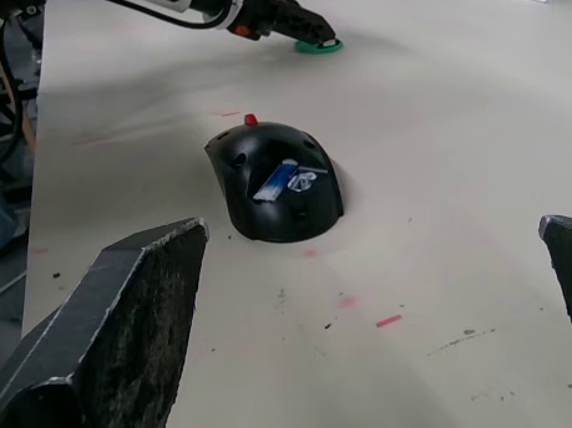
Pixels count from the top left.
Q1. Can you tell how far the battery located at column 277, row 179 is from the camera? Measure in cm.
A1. 24.8

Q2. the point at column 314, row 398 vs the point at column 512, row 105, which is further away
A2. point at column 512, row 105

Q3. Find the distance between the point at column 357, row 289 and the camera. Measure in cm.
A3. 21.9

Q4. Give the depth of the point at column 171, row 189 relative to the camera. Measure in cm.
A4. 29.7

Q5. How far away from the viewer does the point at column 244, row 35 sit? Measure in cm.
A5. 45.4

